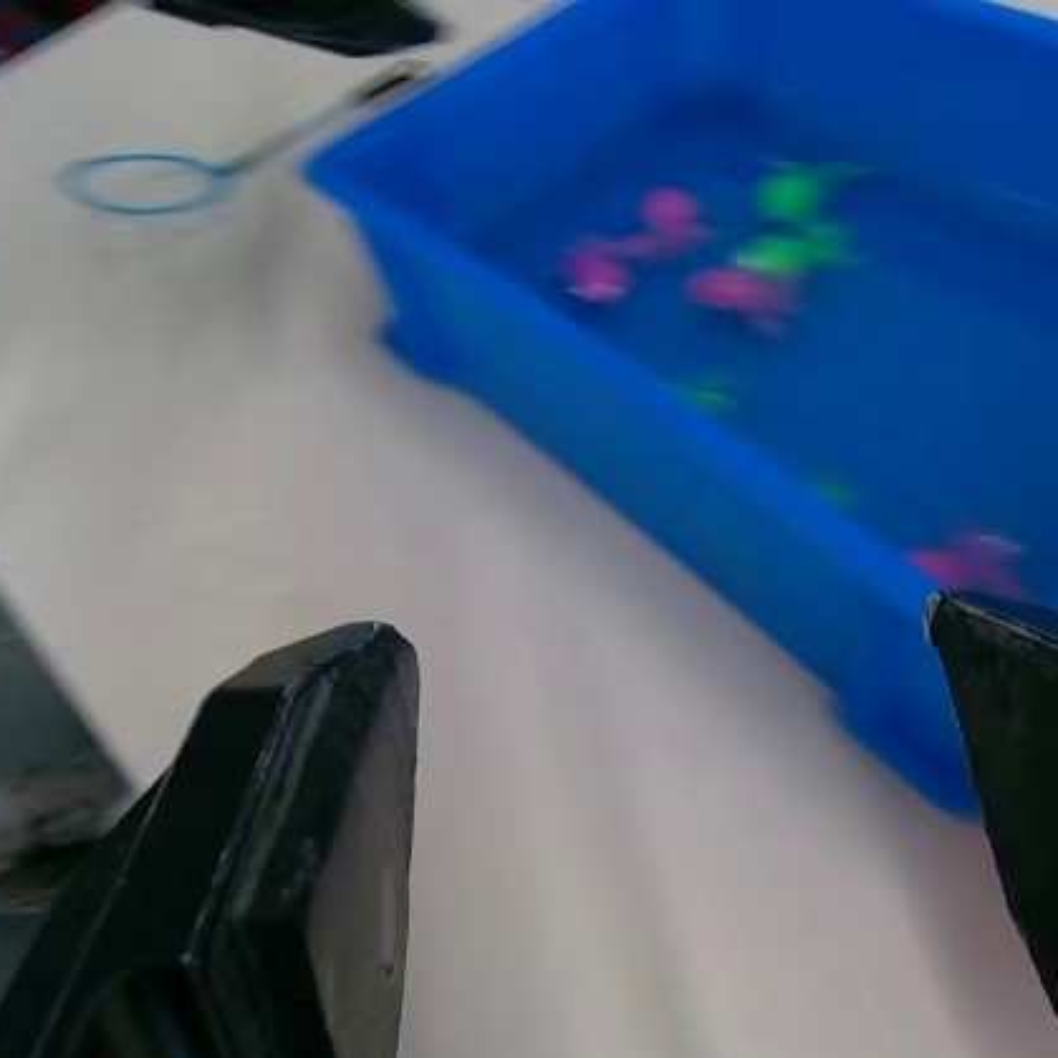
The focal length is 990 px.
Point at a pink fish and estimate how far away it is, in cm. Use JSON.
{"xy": [731, 289], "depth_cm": 35.3}
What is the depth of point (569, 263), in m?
0.37
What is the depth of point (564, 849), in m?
0.27
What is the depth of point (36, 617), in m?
0.35
